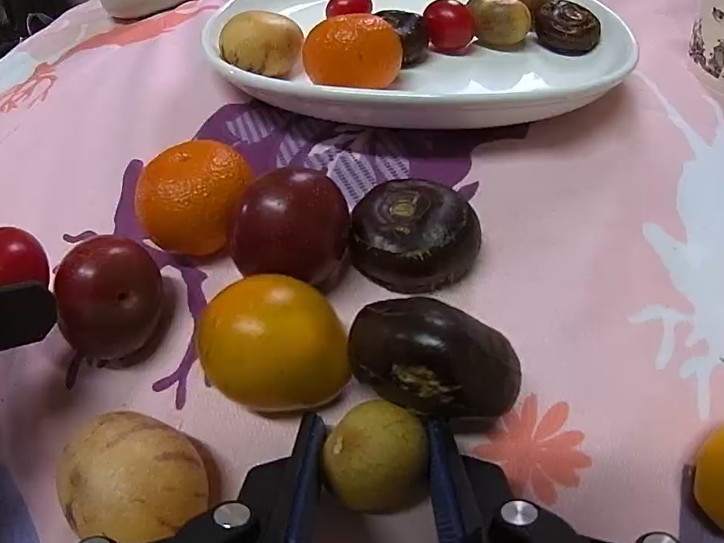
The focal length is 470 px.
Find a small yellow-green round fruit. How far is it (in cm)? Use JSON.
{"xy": [374, 455], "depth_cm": 10.4}
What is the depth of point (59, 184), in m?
0.20
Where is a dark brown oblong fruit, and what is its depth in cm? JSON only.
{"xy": [434, 369], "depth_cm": 10.4}
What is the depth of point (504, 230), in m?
0.17
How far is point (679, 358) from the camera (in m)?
0.13
